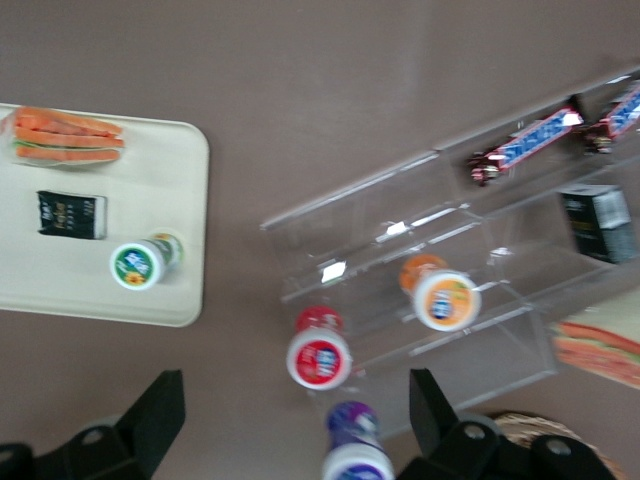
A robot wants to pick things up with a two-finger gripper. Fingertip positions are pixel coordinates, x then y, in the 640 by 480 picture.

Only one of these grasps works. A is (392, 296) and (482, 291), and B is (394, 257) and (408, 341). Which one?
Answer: A

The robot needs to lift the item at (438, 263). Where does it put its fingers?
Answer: [[408, 319], [469, 265]]

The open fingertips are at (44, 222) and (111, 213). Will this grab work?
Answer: Yes

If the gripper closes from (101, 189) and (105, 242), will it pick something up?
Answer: Yes

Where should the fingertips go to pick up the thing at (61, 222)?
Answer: [[77, 242], [78, 185]]

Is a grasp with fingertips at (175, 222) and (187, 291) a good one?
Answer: No

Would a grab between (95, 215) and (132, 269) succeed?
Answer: No

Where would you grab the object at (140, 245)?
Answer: [[132, 232], [163, 288]]

